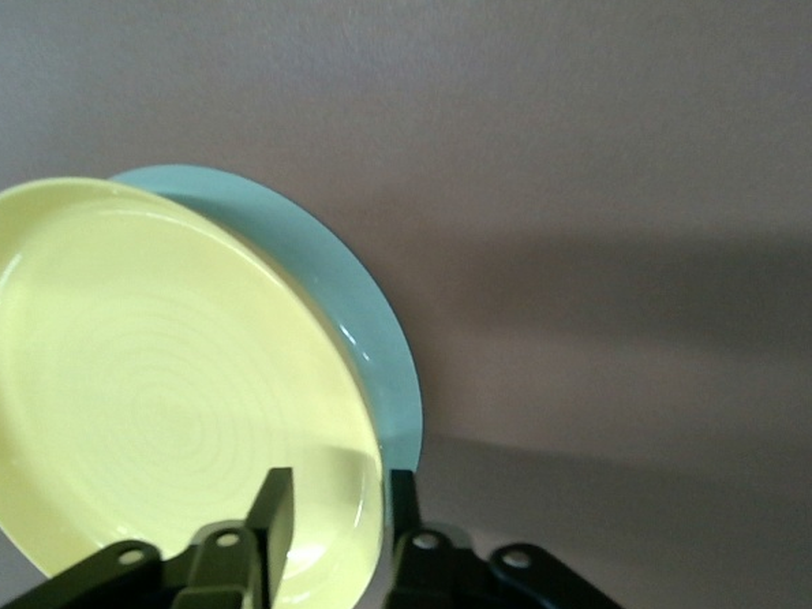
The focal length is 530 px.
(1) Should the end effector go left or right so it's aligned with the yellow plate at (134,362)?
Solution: Left, that's it.
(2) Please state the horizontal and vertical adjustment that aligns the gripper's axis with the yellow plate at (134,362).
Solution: It's 8.1 cm to the left and 3.6 cm up.
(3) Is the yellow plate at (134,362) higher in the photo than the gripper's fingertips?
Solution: Yes.
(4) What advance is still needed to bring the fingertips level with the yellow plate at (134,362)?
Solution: Around 4.0 cm to go.
